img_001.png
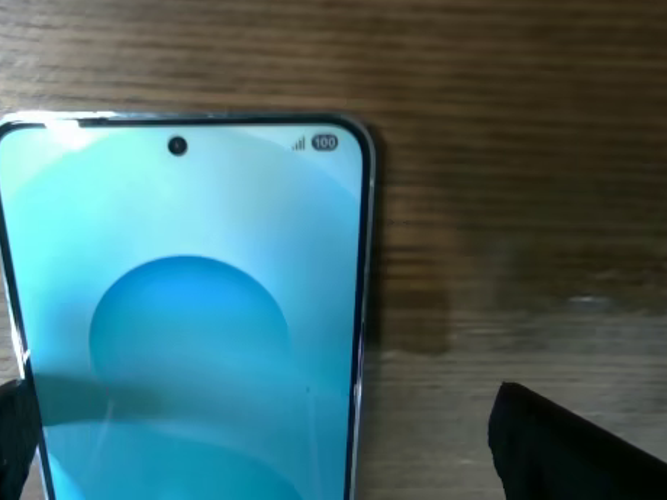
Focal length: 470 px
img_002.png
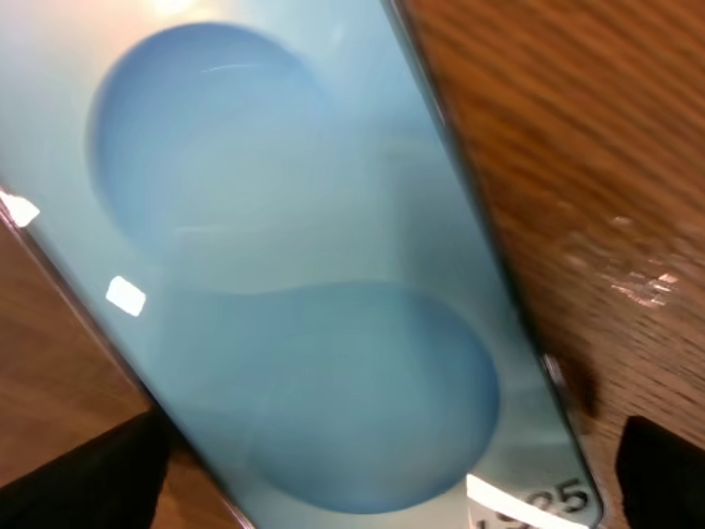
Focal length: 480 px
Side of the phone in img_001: left.
